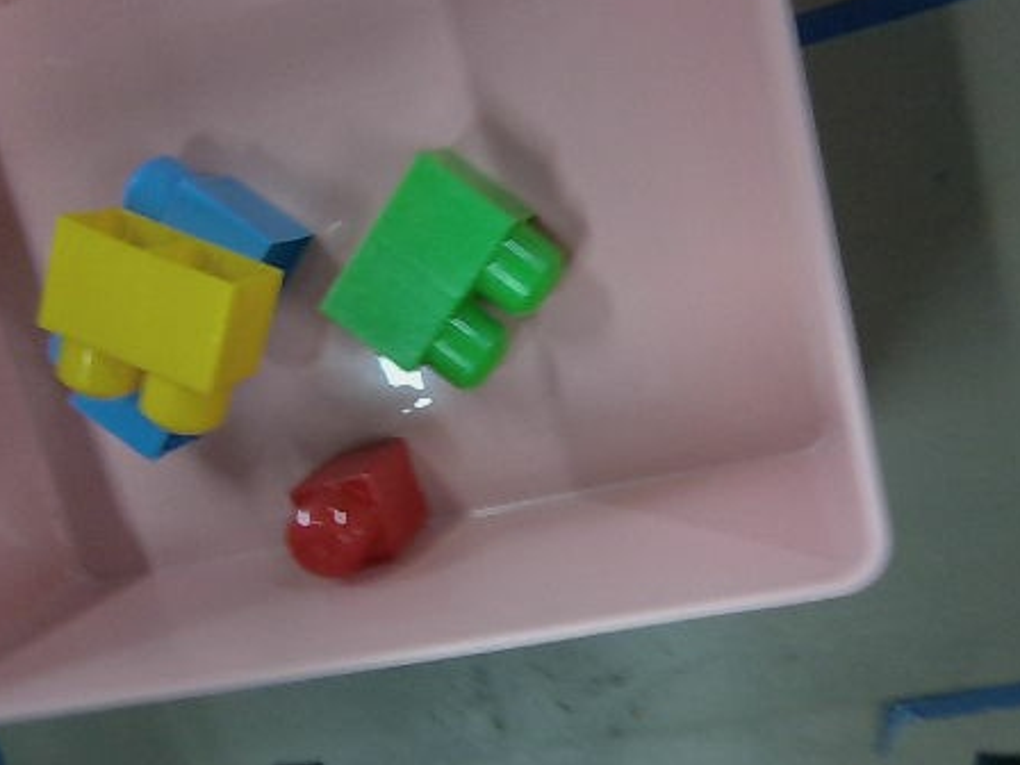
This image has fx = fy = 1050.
How far is the yellow block seen at (158,310) from me, looking through this camera?
Answer: 32.5 centimetres
Do you know how wide the red block seen at (360,508) is?
Answer: 5.1 centimetres
Quick one: is the yellow block seen at (158,310) under 10 centimetres wide? True or false?
Answer: true
